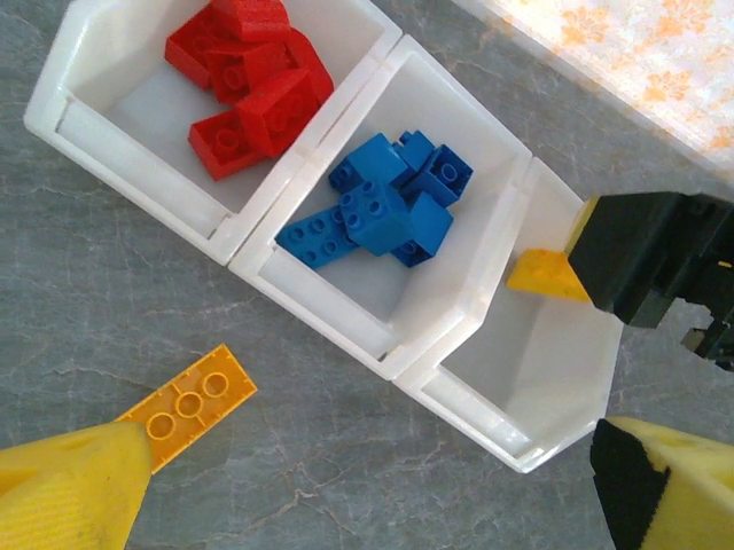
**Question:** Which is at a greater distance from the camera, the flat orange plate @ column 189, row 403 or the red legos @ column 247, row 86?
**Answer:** red legos

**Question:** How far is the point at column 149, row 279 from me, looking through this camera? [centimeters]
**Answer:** 25.6

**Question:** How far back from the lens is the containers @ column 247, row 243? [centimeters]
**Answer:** 24.1

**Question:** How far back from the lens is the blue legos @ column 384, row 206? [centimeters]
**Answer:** 27.3

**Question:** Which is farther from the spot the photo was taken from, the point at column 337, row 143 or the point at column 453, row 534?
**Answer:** point at column 453, row 534

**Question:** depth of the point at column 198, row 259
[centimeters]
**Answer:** 27.2

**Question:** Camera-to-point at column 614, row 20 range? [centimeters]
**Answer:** 47.1

